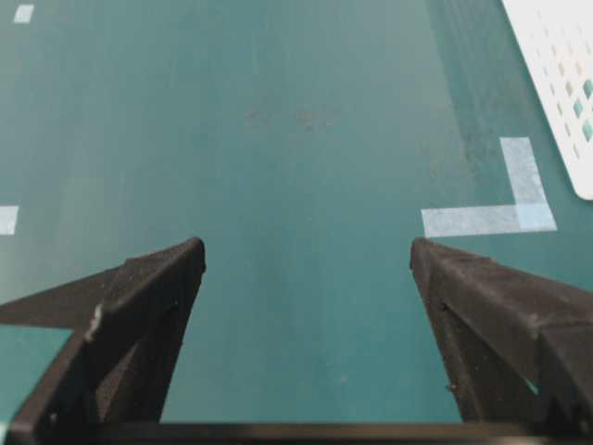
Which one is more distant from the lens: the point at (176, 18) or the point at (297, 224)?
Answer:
point at (176, 18)
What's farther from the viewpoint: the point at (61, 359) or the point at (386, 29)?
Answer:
point at (386, 29)
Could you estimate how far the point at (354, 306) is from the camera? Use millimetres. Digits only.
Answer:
303
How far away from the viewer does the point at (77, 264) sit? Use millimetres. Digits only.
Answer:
310
